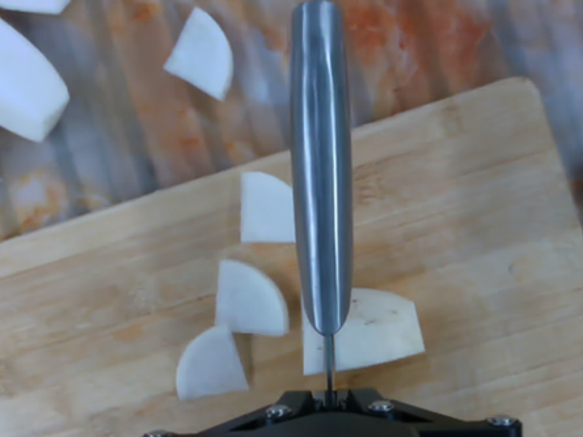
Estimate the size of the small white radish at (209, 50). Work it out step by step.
True span ≈ 3.2 cm
Edges: (192, 84), (221, 30)
Span in the image = √((221 − 192)² + (84 − 30)²) = 61 px
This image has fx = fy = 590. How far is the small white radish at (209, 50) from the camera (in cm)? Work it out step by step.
Depth = focal length × true span ÷ span in the image = 590 × 3.2 ÷ 61 = 31.0 cm
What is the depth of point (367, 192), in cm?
29.3
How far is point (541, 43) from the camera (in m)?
0.301
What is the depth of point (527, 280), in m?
0.290
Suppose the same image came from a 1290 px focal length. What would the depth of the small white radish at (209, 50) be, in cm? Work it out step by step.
Depth = focal length × true span ÷ span in the image = 1290 × 3.2 ÷ 61 = 67.7 cm
